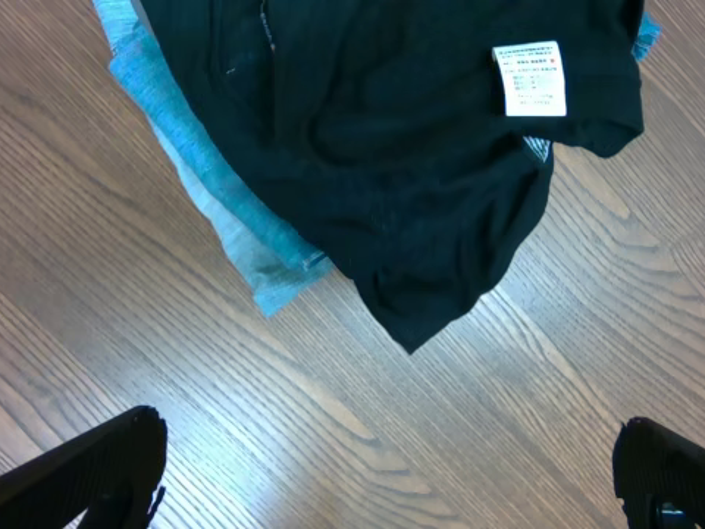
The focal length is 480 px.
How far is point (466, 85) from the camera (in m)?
0.193
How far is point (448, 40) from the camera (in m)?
0.192
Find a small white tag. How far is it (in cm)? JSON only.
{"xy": [530, 60], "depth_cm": 18.8}
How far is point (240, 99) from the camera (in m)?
0.221
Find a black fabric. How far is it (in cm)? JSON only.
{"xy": [360, 130], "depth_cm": 20.4}
